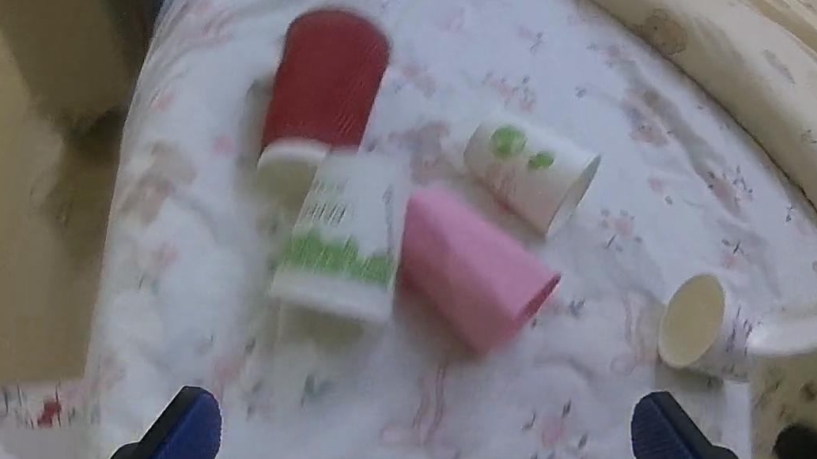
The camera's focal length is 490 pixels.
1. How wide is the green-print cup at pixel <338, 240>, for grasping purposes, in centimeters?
5.6 centimeters
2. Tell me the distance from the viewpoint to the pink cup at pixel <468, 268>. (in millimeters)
263 millimeters
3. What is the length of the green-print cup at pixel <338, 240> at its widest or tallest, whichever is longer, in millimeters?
85 millimeters
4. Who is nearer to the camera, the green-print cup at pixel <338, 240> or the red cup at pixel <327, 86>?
The green-print cup
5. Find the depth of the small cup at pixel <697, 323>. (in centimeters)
29.3 centimeters
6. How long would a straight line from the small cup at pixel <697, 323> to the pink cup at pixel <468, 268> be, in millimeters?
170 millimeters
